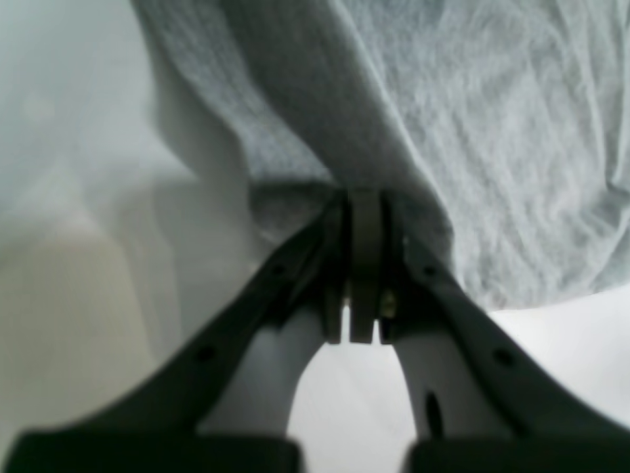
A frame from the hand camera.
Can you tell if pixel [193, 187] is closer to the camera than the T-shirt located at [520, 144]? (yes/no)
yes
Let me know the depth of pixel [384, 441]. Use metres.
~0.116m
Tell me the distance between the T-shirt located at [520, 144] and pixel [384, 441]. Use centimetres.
~14.7cm
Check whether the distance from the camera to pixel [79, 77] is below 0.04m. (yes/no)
no
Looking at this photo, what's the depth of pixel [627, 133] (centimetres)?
~22.2cm
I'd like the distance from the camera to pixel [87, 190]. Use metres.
~0.088m
